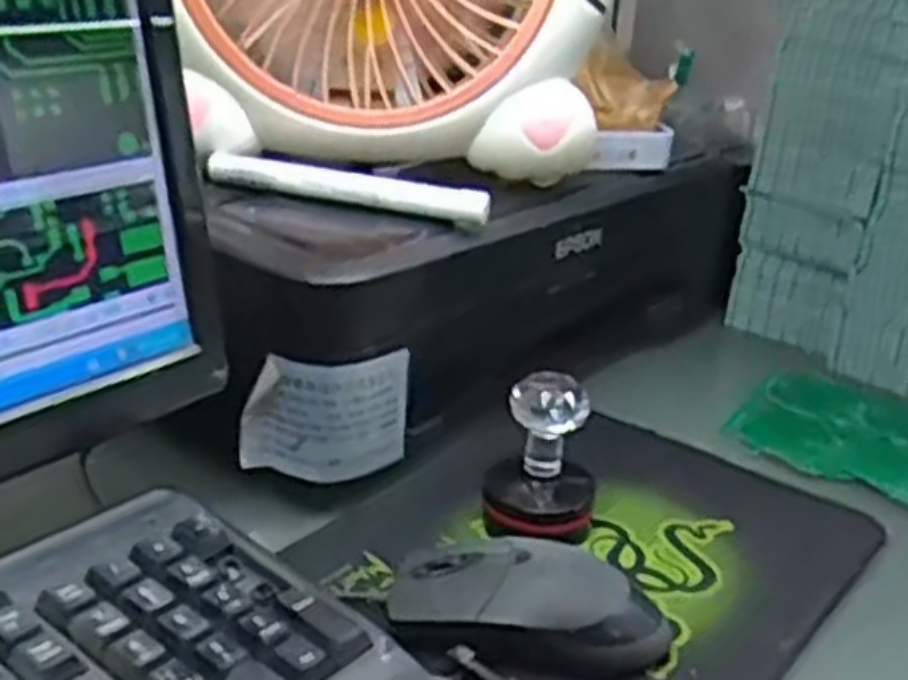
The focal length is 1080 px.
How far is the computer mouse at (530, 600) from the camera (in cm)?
43.7
